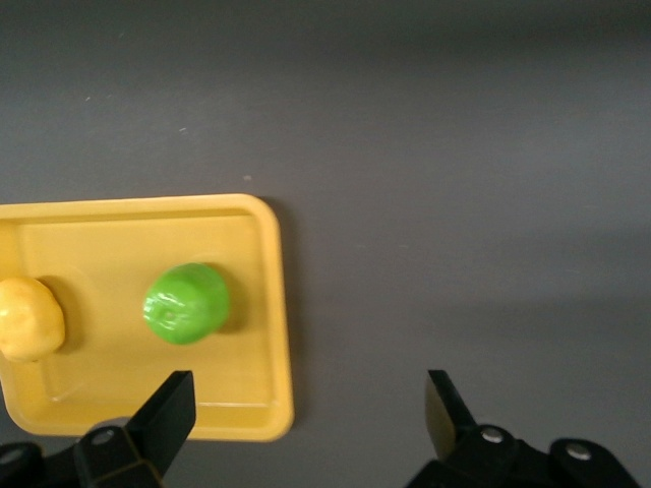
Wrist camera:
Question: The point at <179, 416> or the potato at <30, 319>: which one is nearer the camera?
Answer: the point at <179, 416>

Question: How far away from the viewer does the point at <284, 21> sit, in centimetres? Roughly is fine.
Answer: 37 centimetres

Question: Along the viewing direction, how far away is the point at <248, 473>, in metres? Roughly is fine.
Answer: 0.46 metres

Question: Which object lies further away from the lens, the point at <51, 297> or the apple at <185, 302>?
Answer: the point at <51, 297>

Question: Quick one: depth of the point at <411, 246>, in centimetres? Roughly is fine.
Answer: 39 centimetres

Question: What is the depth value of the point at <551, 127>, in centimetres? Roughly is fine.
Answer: 36 centimetres

